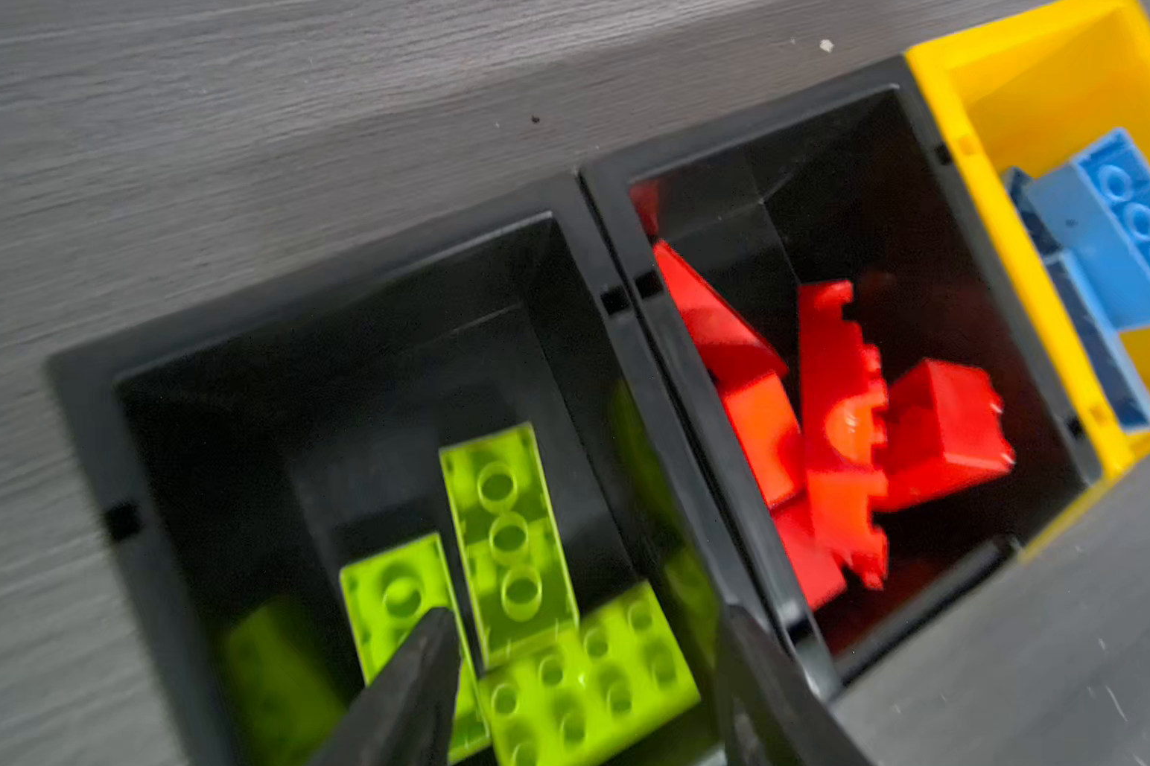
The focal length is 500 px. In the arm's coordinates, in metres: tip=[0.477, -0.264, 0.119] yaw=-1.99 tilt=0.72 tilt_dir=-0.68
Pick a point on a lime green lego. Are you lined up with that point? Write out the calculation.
Lime green lego: at (516, 573)
Where the gripper would land if lowered straight down: (532, 575)
Offset right in the picture ≈ -0.004 m
Offset up in the picture ≈ 0.000 m
Picture right, in the arm's axes = (cos(yaw), sin(yaw)) = (cos(-1.99), sin(-1.99)) = (-0.407, -0.913)
Picture up, in the arm's axes = (-sin(yaw), cos(yaw)) = (0.913, -0.407)
Move = offset right × picture right + offset up × picture up = -0.004 × (-0.407, -0.913) + 0.000 × (0.913, -0.407) = (0.002, 0.004) m
Goal = tip + move = (0.477, -0.264) + (0.002, 0.004) = (0.479, -0.260) m
Length of the move = √(0.002² + 0.004²) = 0.004 m
Lined up (within 0.02 m)? 0.004 < 0.02, so yes
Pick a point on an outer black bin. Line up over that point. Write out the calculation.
Outer black bin: at (814, 189)
Where the gripper would land if lowered straight down: (532, 575)
Offset right in the picture ≈ 0.108 m
Offset up in the picture ≈ 0.131 m
Picture right, in the arm's axes = (cos(yaw), sin(yaw)) = (cos(-1.99), sin(-1.99)) = (-0.407, -0.913)
Picture up, in the arm's axes = (-sin(yaw), cos(yaw)) = (0.913, -0.407)
Move = offset right × picture right + offset up × picture up = 0.108 × (-0.407, -0.913) + 0.131 × (0.913, -0.407) = (0.076, -0.152) m
Goal = tip + move = (0.477, -0.264) + (0.076, -0.152) = (0.553, -0.416) m
Length of the move = √(0.076² + (-0.152)²) = 0.170 m
Lined up before moving (within 0.02 m)? 0.170 ≥ 0.02, so no
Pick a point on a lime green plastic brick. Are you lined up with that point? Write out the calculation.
Lime green plastic brick: at (581, 697)
Where the gripper would land if lowered straight down: (532, 575)
Offset right in the picture ≈ 0.016 m
Offset up in the picture ≈ -0.034 m
Picture right, in the arm's axes = (cos(yaw), sin(yaw)) = (cos(-1.99), sin(-1.99)) = (-0.407, -0.913)
Picture up, in the arm's axes = (-sin(yaw), cos(yaw)) = (0.913, -0.407)
Move = offset right × picture right + offset up × picture up = 0.016 × (-0.407, -0.913) + (-0.034) × (0.913, -0.407) = (-0.038, -0.001) m
Goal = tip + move = (0.477, -0.264) + (-0.038, -0.001) = (0.439, -0.265) m
Length of the move = √((-0.038)² + (-0.001)²) = 0.038 m
Lined up (within 0.02 m)? 0.038 ≥ 0.02, so no
